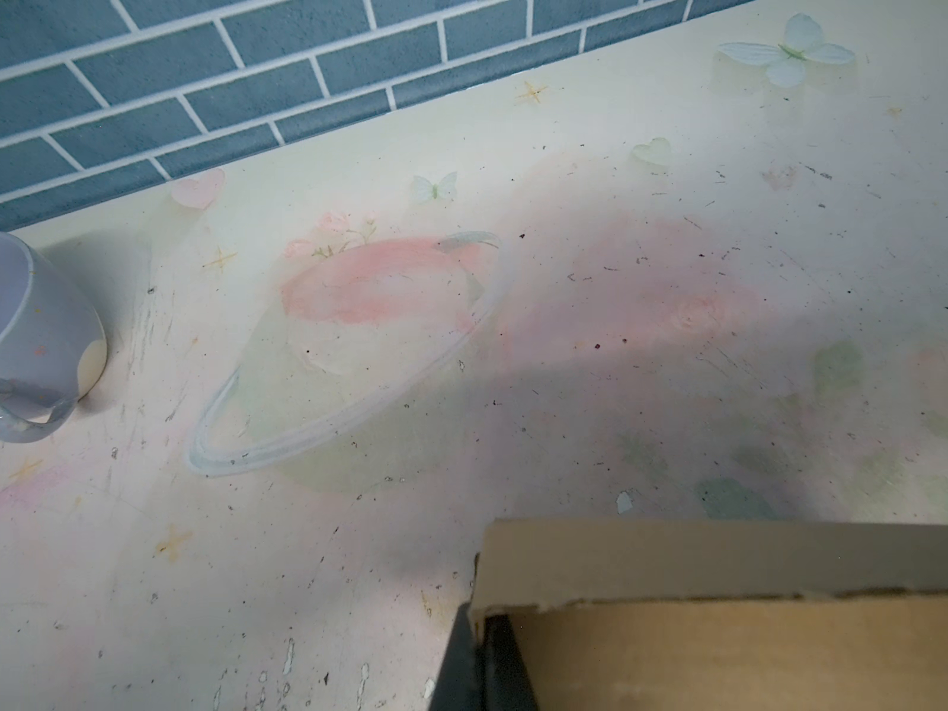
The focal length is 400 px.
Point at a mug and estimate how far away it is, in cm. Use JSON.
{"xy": [13, 327], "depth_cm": 23.8}
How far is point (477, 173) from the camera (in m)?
0.364
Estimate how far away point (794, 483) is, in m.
0.241
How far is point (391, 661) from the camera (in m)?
0.224
